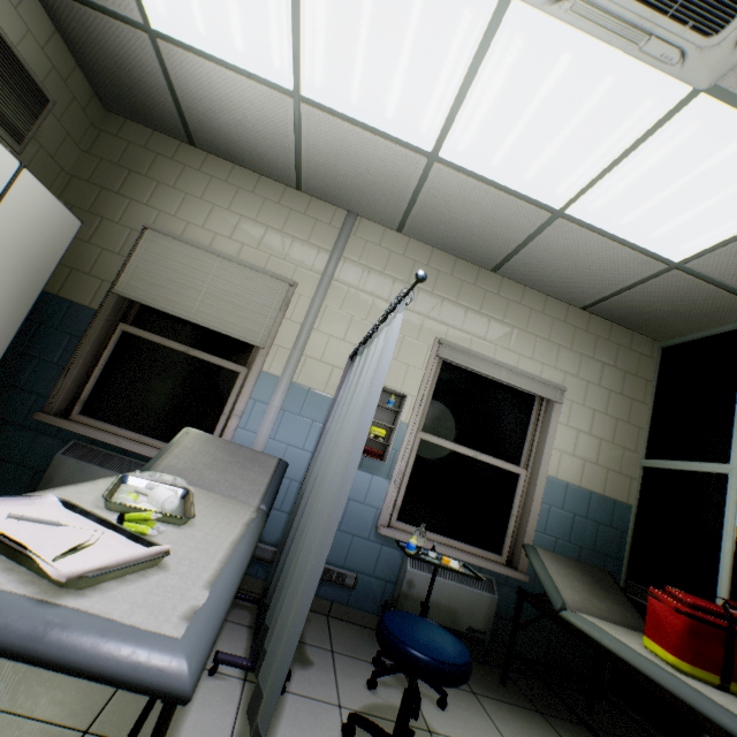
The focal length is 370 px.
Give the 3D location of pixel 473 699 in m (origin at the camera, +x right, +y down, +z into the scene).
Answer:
(0.68, 2.13, 2.38)

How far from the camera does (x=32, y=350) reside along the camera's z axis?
283 cm

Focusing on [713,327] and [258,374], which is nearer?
[258,374]

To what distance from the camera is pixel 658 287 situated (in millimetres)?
3059

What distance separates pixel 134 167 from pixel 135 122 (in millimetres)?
452

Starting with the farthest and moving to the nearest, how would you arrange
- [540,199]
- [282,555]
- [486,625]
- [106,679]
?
[486,625] > [540,199] > [282,555] > [106,679]

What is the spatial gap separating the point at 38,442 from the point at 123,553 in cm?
246

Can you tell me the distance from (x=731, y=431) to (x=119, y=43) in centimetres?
535

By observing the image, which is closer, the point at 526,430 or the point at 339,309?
the point at 339,309

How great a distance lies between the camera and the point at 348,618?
285 cm

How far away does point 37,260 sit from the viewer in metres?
2.44

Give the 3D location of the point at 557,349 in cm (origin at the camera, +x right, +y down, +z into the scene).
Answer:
(186, -19, 362)

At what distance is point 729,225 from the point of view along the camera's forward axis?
232cm

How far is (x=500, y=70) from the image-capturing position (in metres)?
1.93

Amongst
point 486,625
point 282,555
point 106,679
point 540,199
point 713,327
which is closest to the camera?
point 106,679

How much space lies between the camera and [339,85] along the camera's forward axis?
2.31 metres

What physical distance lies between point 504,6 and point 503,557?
373 cm

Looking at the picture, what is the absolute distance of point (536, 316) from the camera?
3.65 meters

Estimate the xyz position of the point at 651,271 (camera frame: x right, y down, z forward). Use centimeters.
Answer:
(223, -77, 291)

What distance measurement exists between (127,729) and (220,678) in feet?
1.59

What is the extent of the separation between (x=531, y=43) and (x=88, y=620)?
2.67 metres

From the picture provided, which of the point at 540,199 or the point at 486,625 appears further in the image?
the point at 486,625

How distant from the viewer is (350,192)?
3.22 m
